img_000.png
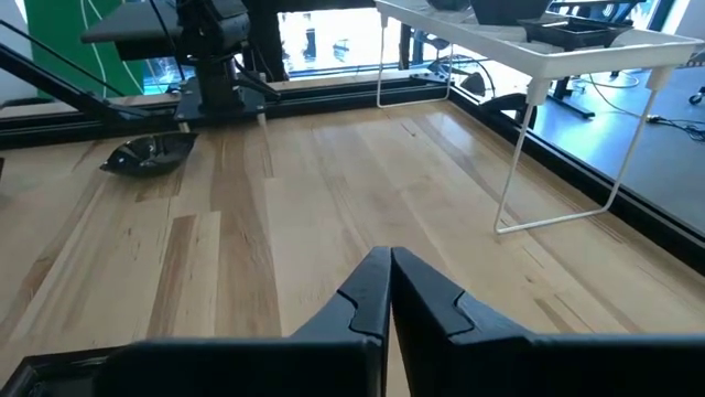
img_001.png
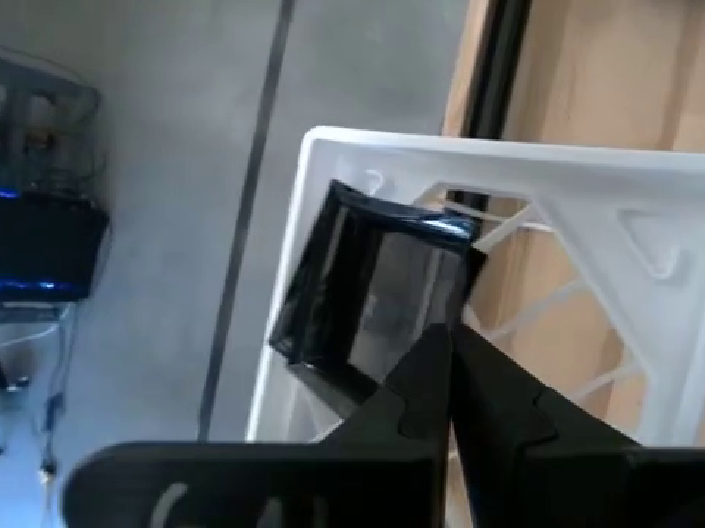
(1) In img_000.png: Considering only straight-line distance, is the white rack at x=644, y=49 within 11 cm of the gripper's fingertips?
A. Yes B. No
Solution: B
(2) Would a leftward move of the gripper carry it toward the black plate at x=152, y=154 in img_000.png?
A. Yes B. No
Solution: A
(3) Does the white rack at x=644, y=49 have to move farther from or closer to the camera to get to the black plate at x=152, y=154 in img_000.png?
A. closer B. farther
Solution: B
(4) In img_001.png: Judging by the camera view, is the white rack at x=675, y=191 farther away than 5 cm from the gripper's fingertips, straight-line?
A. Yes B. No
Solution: A
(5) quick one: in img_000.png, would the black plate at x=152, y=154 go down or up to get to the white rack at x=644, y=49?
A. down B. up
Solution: B
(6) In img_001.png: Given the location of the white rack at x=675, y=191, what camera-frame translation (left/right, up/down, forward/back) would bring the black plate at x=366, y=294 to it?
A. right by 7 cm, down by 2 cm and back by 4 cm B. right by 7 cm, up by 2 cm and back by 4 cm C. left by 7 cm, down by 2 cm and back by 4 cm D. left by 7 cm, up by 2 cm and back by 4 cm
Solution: B
